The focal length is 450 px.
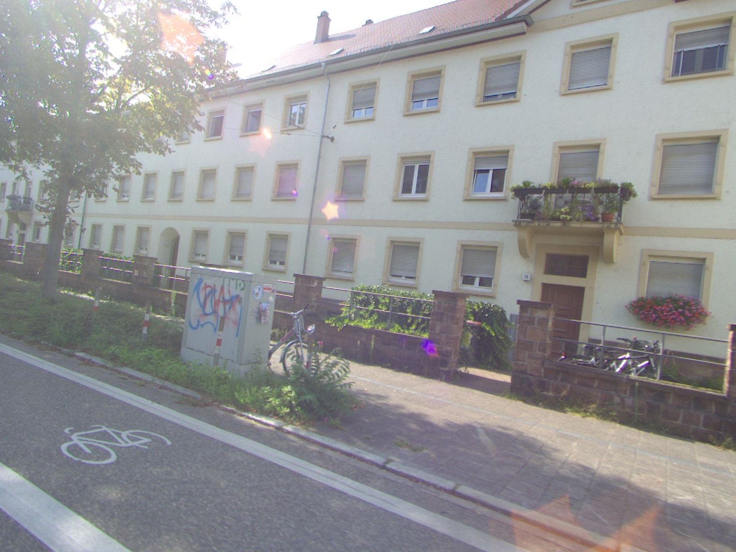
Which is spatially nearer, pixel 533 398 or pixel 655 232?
pixel 533 398

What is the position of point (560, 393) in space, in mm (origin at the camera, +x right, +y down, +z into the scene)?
(3119, 1838, 7351)

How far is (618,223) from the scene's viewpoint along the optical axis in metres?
12.5

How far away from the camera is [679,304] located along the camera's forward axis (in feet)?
37.7

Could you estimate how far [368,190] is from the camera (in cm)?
1740

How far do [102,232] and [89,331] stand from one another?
24.2 meters

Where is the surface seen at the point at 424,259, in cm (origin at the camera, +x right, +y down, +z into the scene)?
(197, -54, 1574)

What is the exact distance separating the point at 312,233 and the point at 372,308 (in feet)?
32.0

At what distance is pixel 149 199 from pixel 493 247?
20.4m

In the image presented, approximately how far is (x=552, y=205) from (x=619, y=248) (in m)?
2.17

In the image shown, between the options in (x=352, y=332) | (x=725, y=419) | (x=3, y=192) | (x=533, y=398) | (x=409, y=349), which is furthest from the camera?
(x=3, y=192)

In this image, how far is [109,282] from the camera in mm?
15498

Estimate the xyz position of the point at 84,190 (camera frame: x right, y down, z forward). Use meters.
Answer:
(-5.92, -1.72, 9.44)

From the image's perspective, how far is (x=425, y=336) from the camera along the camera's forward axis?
8964 mm

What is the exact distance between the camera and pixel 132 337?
7.55m

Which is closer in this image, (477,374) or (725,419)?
(725,419)

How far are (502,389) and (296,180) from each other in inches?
552

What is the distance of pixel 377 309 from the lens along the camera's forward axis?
10.2 meters

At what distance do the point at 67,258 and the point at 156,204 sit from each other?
24.3 ft

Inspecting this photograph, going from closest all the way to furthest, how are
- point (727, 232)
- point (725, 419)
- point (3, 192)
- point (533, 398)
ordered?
1. point (725, 419)
2. point (533, 398)
3. point (727, 232)
4. point (3, 192)

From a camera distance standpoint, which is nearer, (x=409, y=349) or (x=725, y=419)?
(x=725, y=419)

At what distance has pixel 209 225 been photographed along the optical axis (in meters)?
22.5

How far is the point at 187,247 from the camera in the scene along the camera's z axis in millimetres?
23295
